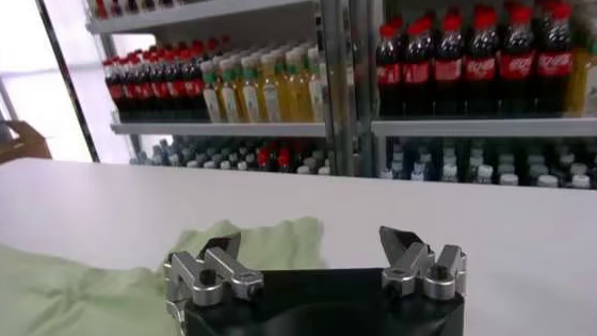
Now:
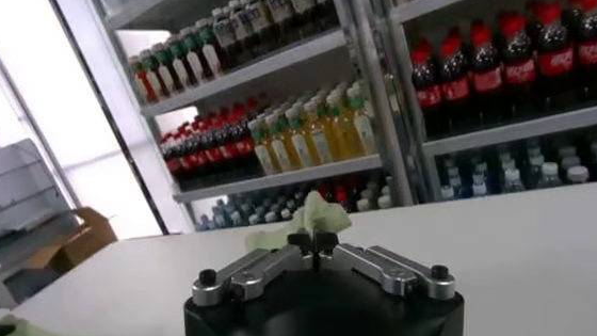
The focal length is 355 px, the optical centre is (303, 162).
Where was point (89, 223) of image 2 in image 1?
[23, 139]
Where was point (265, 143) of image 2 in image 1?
[216, 88]
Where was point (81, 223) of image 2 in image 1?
[15, 137]
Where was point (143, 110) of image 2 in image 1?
[91, 24]
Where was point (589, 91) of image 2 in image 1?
[538, 102]
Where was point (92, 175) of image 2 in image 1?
[31, 87]
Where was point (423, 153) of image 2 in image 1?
[372, 131]
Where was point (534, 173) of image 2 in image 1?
[471, 172]
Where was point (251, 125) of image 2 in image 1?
[203, 66]
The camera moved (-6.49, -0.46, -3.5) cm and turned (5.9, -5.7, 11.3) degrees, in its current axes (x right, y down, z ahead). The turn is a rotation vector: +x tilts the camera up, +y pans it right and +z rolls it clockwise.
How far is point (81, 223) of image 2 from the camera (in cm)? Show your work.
In image 1: (15, 137)
Lens distortion: small
Without the rotation = (15, 137) rotated by (-5.9, 5.7, -11.3) degrees = (72, 224)
Disparity in x = 72 - 81 = -9 px, too small to triangulate
Depth ≈ 291.1 cm
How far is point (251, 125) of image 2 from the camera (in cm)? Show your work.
In image 1: (203, 66)
Lens distortion: small
Without the rotation = (203, 66) rotated by (-5.9, 5.7, -11.3) degrees = (229, 123)
Disparity in x = 229 - 251 = -22 px
Pixels from centre = 229 - 303 = -74 px
Depth = (focal length × move right - pixels from centre × move ahead) / disparity = (355 × (-6.49) - (-74) × (-3.5)) / (-22) = (-2303.95 - 259) / (-22) = -2562.95 / (-22) = 116.5 cm
